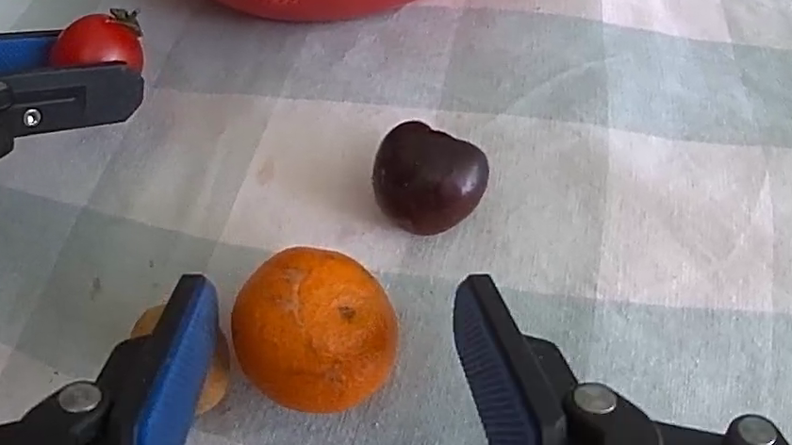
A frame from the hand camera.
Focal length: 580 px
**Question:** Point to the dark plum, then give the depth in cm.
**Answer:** 431,176, 14 cm

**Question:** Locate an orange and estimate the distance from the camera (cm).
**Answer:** 316,327, 12 cm

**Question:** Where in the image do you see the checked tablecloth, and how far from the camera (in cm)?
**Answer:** 707,148, 15 cm

